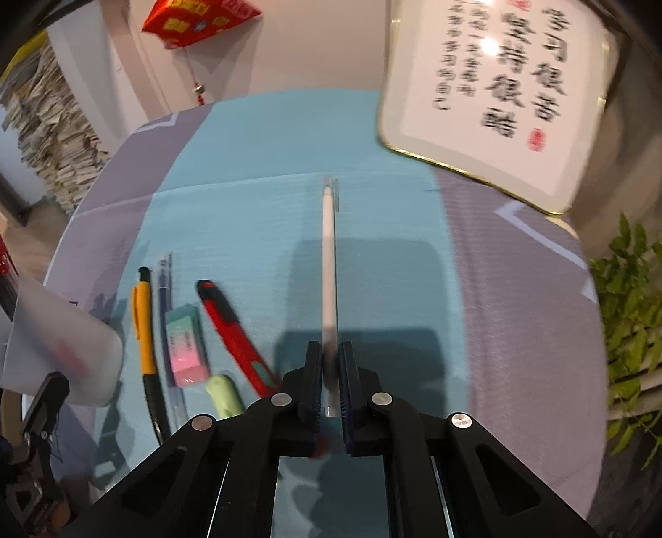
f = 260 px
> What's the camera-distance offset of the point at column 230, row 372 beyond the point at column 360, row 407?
approximately 0.05 m
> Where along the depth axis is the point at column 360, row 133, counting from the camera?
approximately 0.22 m
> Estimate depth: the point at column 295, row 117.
approximately 0.24 m
